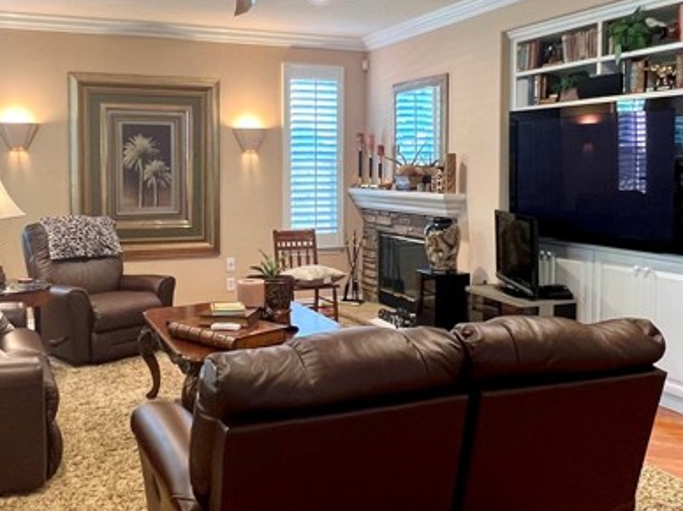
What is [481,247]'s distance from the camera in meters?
5.92

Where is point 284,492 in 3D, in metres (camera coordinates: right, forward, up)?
(-0.14, 1.87, -0.59)

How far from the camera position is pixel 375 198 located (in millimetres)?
7115

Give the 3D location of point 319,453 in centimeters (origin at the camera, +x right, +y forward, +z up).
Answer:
(-6, 186, -49)

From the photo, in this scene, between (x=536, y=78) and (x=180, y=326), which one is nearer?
(x=180, y=326)

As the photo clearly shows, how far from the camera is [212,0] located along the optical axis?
18.4 feet

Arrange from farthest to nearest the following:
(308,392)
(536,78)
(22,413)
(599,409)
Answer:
(536,78) > (22,413) > (599,409) > (308,392)

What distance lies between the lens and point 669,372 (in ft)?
14.4

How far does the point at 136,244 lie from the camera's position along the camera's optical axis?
268 inches

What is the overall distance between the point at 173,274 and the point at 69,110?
70.5 inches

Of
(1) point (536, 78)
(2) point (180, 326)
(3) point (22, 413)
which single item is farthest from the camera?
(1) point (536, 78)

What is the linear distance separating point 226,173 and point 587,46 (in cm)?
362

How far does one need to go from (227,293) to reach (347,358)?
213 inches

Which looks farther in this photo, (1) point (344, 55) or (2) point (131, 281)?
(1) point (344, 55)

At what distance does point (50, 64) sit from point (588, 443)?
5743 millimetres

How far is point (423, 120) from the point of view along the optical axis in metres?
6.62

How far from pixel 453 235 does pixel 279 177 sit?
6.83ft

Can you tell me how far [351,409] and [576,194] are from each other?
3.47m

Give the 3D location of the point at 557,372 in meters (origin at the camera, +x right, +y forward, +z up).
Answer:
(0.61, 2.12, -0.33)

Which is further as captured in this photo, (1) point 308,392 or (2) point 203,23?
(2) point 203,23

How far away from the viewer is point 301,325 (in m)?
4.24

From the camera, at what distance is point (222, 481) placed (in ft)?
5.90

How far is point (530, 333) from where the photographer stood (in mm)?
2103
